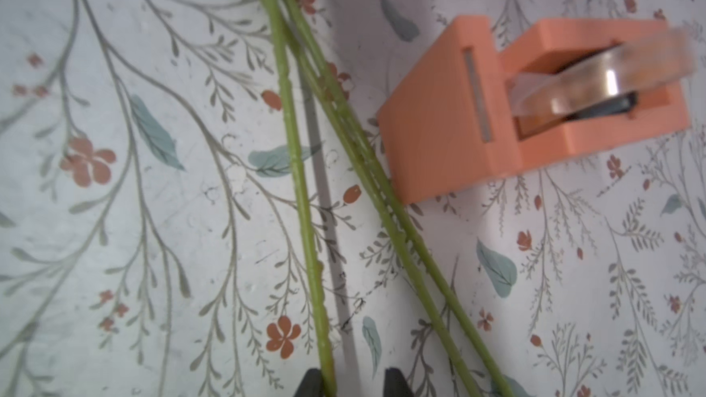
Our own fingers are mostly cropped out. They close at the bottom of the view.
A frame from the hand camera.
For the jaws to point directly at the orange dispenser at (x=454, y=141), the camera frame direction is up.
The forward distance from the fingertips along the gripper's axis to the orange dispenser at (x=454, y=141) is 2.5 centimetres.
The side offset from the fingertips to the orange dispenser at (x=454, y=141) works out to 3.1 centimetres to the right.
